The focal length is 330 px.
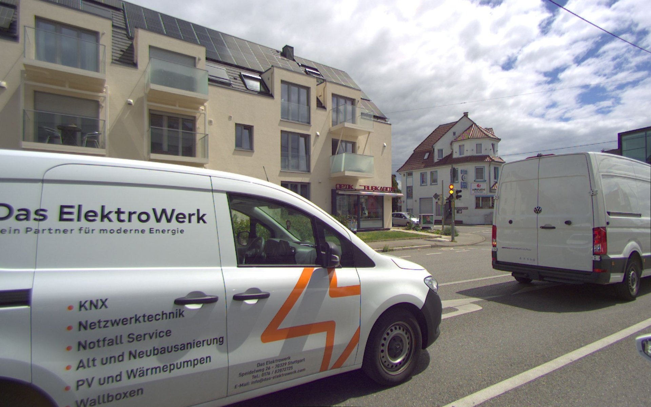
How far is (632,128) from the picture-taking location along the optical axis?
34.0 meters

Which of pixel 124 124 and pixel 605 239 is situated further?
pixel 124 124

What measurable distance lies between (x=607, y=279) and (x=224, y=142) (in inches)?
612

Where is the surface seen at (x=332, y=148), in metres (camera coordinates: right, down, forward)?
(0.33, -4.08, 24.77)

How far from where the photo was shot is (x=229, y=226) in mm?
2409

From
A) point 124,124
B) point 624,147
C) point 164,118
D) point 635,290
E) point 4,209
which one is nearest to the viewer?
point 4,209

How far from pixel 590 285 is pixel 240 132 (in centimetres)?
1561

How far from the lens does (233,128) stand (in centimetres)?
1739

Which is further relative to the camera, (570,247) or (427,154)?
(427,154)

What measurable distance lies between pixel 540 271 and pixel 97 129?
15890 mm

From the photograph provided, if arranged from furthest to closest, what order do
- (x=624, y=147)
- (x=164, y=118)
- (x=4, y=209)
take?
(x=624, y=147) > (x=164, y=118) > (x=4, y=209)

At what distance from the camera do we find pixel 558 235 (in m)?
5.85

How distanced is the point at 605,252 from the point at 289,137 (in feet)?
52.6

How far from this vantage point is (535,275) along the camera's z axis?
598 cm

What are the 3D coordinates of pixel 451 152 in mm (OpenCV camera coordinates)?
(16015, -6646, 43174)

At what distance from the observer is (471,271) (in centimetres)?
849

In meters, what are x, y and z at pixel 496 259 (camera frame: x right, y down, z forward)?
(3.43, 1.05, 6.79)

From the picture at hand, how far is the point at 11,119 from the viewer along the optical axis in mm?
12150

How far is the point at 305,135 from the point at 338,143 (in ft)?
13.7

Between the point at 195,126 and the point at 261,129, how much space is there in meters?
3.50

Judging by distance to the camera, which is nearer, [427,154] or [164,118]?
[164,118]

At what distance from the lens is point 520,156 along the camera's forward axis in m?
6.49

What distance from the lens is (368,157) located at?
68.5ft
